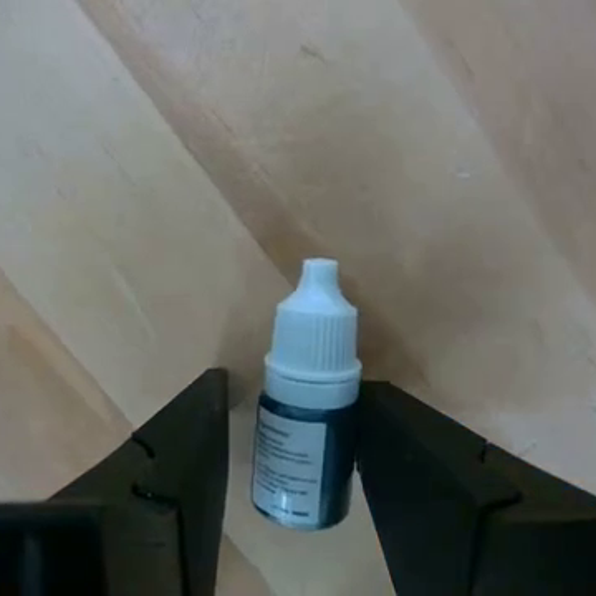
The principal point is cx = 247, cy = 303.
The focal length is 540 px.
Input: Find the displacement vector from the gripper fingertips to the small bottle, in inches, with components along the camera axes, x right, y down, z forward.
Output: 0.0, 0.2, -0.6
